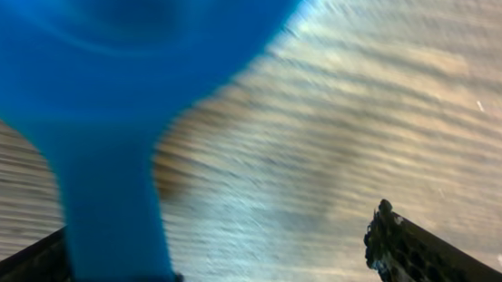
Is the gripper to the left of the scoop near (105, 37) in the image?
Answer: No
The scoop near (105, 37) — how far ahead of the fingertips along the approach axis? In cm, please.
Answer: 2.3
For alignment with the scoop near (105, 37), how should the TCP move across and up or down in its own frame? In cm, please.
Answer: 4.4 to the left; 5.5 up
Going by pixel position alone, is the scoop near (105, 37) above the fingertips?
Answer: Yes
